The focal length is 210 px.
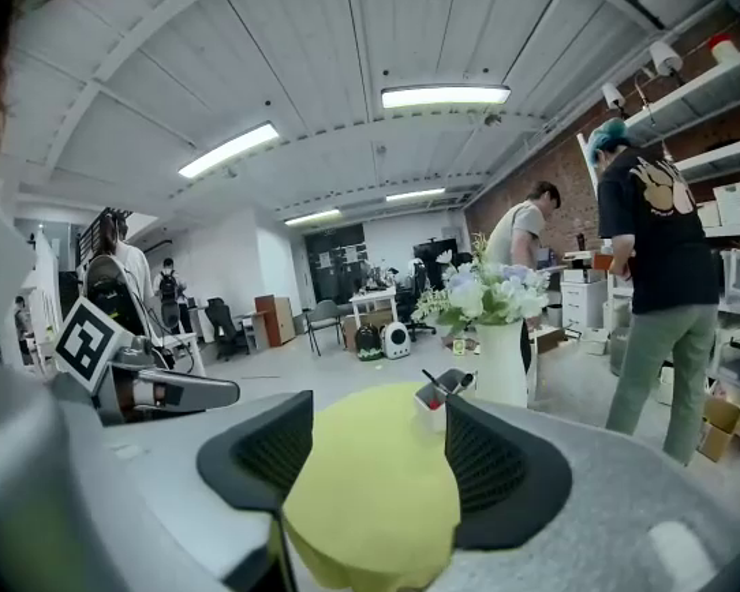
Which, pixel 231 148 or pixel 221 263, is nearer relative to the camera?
pixel 231 148

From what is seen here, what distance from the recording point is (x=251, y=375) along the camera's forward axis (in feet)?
7.98

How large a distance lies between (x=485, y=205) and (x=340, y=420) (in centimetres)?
507.7

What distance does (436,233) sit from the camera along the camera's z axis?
4.75 m

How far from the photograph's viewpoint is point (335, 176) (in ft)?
10.81

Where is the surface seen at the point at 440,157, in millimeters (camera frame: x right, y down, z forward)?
(1186, -2379, 3055)

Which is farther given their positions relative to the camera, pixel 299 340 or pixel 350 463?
pixel 299 340

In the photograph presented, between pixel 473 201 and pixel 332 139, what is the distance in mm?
3648

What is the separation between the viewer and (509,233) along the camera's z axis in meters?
0.88

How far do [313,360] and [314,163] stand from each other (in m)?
2.87

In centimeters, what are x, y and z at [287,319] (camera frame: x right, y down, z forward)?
(-167.0, 47.9, 401.5)

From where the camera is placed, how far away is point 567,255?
1.77m

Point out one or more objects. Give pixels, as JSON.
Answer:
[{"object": "pen holder", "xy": [433, 397]}]

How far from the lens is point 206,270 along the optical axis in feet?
12.16

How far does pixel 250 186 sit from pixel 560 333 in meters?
4.67

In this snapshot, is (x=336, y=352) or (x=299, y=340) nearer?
(x=336, y=352)

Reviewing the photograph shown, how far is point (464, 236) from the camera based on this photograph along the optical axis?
472.2 cm

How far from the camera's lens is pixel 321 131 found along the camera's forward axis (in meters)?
2.10
